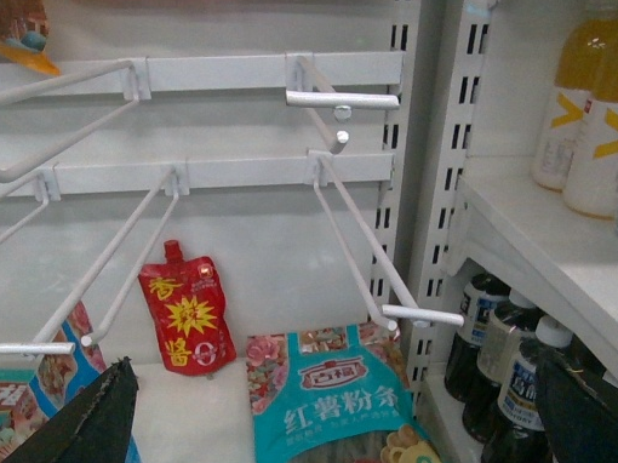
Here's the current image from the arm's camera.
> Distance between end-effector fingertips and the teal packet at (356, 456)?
about 38.5 cm
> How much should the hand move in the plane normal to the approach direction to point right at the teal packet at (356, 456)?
right: 5.4 cm, then down: 30.6 cm
